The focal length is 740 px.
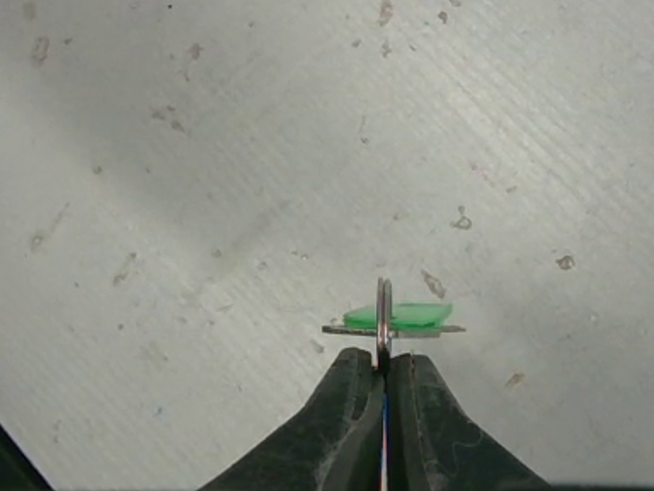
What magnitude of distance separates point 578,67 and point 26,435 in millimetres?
240

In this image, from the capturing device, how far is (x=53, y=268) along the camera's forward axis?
287mm

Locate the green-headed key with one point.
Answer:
(401, 319)

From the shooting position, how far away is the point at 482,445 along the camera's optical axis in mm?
91

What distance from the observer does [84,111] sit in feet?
0.944

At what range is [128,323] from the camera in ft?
0.913

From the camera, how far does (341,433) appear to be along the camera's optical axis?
0.097 meters

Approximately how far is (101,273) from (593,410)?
182 mm

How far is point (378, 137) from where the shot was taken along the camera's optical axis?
0.259 meters

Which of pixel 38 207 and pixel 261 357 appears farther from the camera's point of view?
pixel 38 207

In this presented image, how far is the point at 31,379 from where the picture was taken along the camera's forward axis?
0.942ft

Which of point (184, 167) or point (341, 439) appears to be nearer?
point (341, 439)

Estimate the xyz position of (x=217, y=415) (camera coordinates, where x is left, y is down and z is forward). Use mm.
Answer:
(39, 61, 268)

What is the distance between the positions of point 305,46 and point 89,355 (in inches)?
5.43

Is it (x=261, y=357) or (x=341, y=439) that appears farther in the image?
(x=261, y=357)

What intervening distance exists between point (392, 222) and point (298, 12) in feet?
0.271

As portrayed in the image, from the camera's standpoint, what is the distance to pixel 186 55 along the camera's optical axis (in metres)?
0.279

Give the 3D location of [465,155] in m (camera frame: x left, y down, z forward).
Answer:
(-0.048, -0.030, 0.251)
